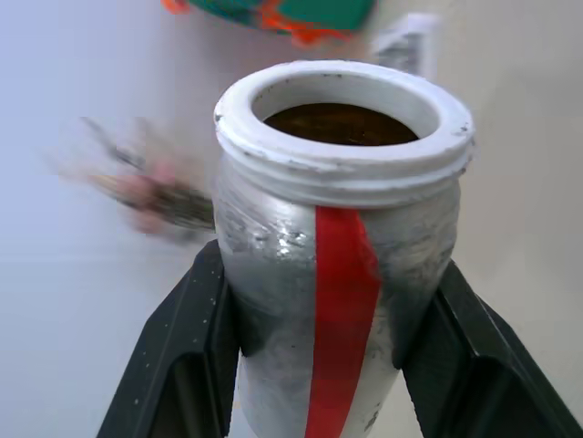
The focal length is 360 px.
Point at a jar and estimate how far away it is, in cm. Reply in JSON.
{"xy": [278, 177], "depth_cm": 5.4}
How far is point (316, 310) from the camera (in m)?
0.061
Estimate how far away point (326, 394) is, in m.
0.076
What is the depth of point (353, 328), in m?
0.063
